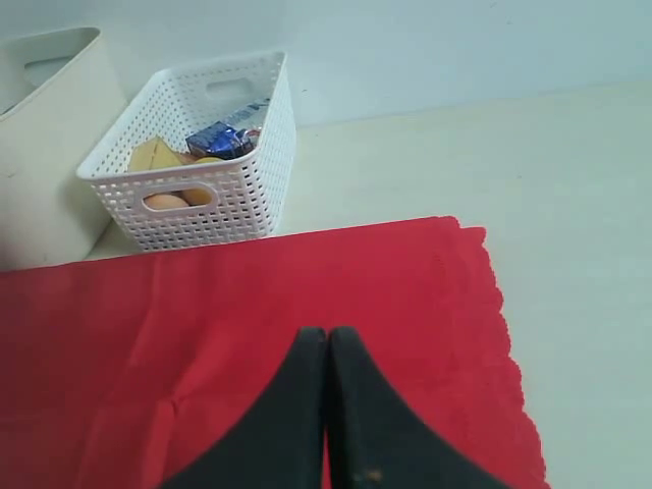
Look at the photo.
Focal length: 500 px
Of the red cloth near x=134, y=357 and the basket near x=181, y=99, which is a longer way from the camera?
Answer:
basket
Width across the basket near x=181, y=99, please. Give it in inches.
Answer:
8.1
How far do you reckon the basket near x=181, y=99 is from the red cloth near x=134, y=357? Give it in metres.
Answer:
0.315
